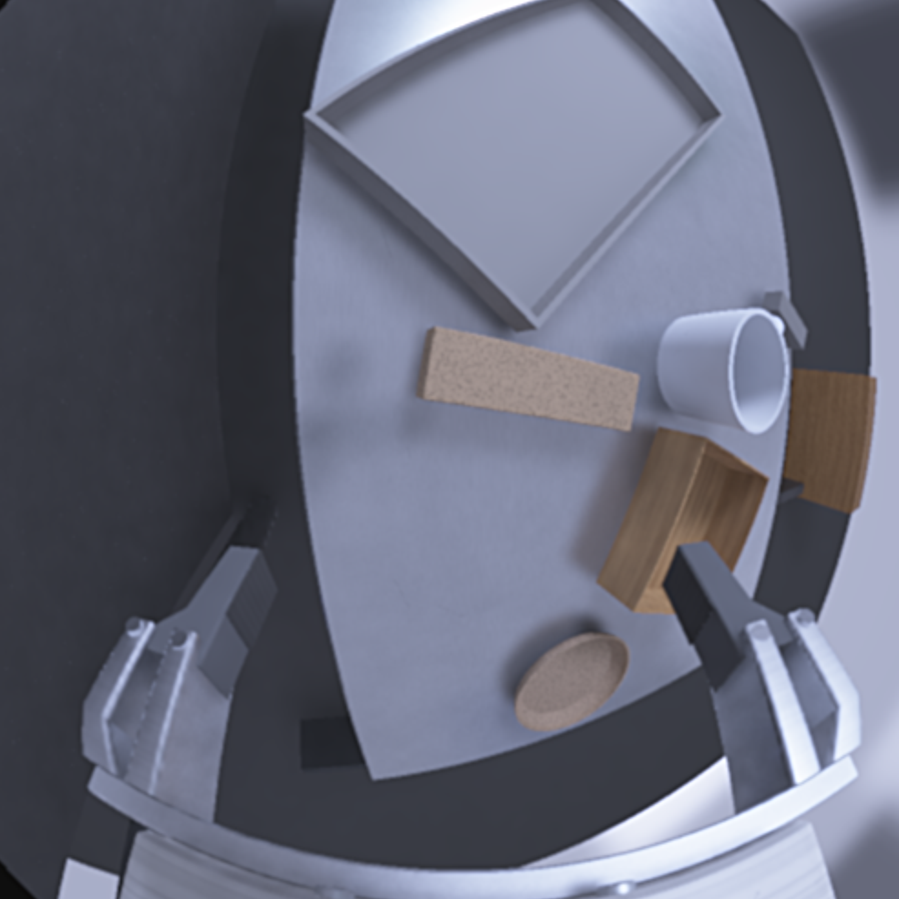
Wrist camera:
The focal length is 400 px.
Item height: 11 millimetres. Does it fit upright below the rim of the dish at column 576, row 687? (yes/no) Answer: yes
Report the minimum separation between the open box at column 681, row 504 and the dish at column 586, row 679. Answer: about 43 millimetres
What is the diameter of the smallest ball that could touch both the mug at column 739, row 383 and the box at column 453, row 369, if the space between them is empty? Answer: about 41 millimetres
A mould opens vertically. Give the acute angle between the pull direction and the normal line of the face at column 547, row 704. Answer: about 2°
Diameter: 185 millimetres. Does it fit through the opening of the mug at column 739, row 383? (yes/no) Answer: no
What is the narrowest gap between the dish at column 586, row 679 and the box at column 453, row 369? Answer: about 183 millimetres
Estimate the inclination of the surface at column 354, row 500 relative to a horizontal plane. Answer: about 0°
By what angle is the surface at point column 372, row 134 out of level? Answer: about 0°
